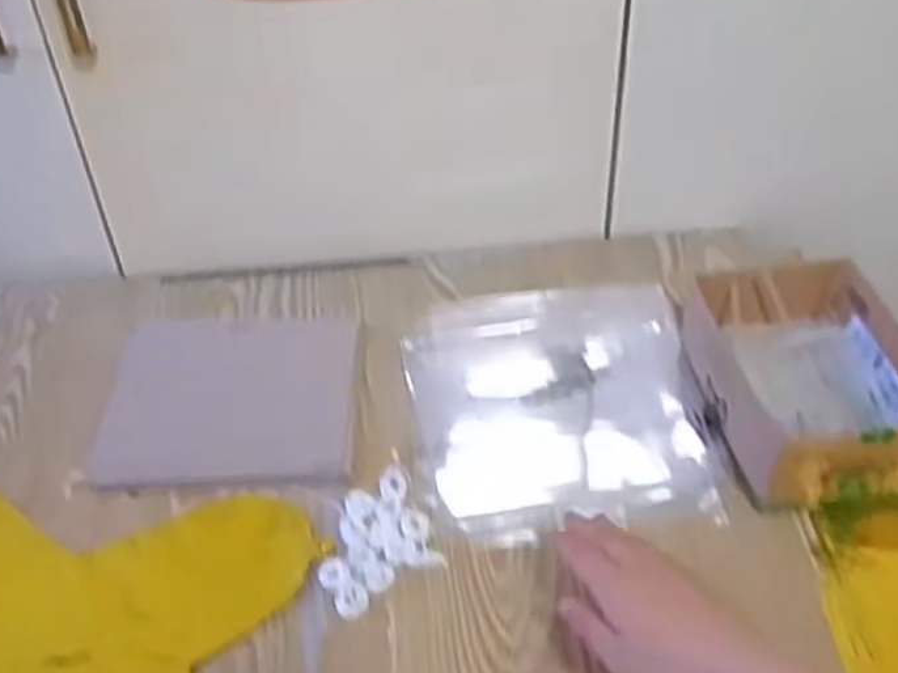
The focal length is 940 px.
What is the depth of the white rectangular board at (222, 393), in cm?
74.0
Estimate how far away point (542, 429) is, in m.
0.696
